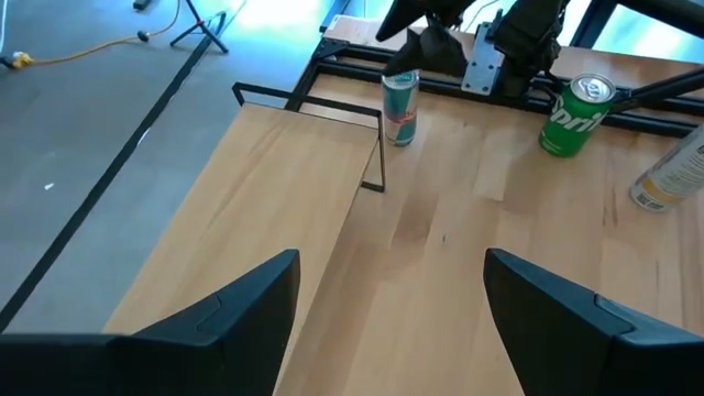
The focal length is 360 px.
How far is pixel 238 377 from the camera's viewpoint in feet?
0.21

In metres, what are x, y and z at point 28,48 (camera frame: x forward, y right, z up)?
(2.283, -2.116, 0.987)

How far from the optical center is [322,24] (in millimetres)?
2151

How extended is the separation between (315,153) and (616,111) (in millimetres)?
488

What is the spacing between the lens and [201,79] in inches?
78.53

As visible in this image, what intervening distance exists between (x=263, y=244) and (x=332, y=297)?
0.16 m

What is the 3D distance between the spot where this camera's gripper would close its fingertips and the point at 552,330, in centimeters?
4.8

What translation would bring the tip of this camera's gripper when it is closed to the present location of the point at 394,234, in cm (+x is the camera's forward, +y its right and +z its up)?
(42.6, 4.8, -3.1)

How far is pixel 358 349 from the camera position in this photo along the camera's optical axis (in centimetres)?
46.5

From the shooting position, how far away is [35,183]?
173.4 cm

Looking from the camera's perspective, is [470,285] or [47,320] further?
[47,320]

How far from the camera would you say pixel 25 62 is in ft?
7.22

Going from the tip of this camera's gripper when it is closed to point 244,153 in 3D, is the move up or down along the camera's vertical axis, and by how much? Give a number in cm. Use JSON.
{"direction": "up", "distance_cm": 8.0}

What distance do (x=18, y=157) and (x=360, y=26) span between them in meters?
2.06

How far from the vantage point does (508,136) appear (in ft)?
1.96

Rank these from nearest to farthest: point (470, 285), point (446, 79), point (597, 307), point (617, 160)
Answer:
point (597, 307) < point (470, 285) < point (617, 160) < point (446, 79)

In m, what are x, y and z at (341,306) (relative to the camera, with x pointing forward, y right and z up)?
(0.492, -0.019, -0.145)

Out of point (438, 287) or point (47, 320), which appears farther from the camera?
point (47, 320)

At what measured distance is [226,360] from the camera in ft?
0.20

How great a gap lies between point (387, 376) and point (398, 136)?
0.36 metres

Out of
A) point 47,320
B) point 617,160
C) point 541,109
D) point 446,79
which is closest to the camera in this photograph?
point 617,160

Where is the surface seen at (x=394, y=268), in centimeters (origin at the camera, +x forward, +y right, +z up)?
(51.1, 5.6, -9.6)

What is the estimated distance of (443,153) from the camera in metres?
0.59

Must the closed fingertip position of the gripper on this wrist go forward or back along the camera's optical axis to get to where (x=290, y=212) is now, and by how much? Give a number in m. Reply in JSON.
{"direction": "forward", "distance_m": 0.293}

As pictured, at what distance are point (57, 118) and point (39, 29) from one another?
95.9 cm

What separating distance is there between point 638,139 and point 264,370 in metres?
0.70

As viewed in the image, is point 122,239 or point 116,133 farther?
point 116,133
